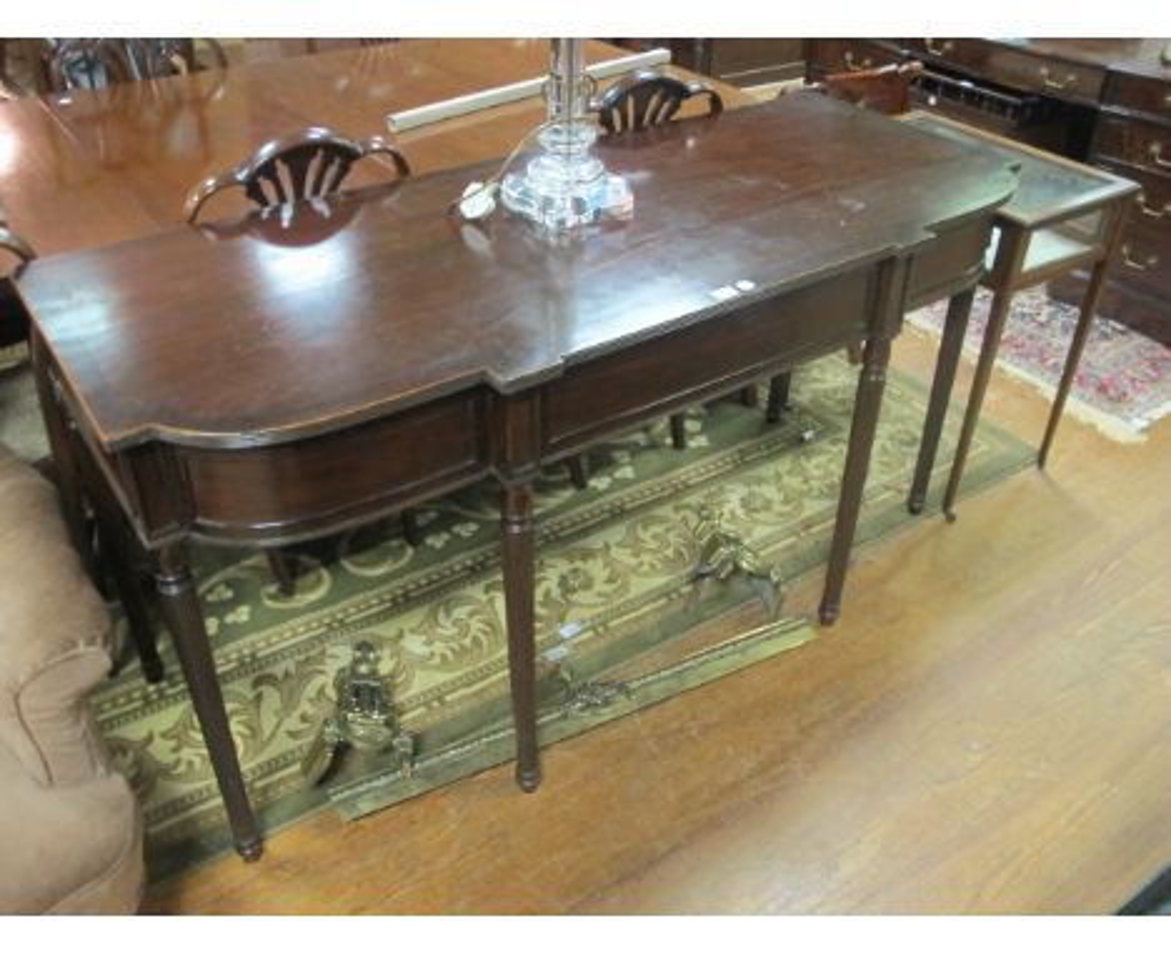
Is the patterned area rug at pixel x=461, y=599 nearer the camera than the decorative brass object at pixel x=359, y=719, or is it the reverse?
decorative brass object
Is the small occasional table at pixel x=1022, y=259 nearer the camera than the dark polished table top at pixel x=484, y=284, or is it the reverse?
dark polished table top
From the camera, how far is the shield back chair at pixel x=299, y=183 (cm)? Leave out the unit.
304.9
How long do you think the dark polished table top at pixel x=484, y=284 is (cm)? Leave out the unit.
158.5
